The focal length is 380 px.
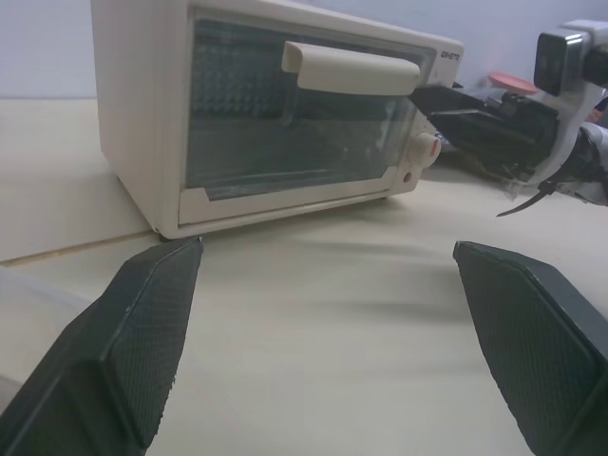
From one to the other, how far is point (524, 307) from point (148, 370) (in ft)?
0.236

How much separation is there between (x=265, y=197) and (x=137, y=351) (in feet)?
0.874

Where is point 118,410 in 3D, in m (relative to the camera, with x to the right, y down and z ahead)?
(-0.031, 0.030, 0.061)

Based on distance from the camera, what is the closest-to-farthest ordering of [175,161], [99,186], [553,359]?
[553,359] → [175,161] → [99,186]

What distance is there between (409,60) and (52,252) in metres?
0.332

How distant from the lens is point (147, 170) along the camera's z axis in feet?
0.907

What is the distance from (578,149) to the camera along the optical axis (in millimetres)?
290

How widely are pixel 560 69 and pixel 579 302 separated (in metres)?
0.273

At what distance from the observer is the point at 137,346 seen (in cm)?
6.4

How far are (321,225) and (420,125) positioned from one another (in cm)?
15.1

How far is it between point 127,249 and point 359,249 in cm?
20.6

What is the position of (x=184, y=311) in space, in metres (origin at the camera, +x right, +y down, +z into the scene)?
(-0.028, 0.019, 0.087)

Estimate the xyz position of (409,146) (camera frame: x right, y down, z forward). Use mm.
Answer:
(115, -90, 408)

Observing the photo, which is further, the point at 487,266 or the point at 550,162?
the point at 550,162

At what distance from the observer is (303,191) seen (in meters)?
0.351

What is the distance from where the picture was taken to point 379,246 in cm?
37.5

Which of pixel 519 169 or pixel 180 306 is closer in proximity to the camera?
pixel 180 306

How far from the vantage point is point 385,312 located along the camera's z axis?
0.295 meters

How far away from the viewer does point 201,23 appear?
0.225m

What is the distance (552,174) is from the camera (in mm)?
297

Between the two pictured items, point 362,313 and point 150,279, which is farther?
point 362,313

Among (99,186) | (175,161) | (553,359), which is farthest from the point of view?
(99,186)

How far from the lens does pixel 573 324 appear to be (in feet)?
0.203
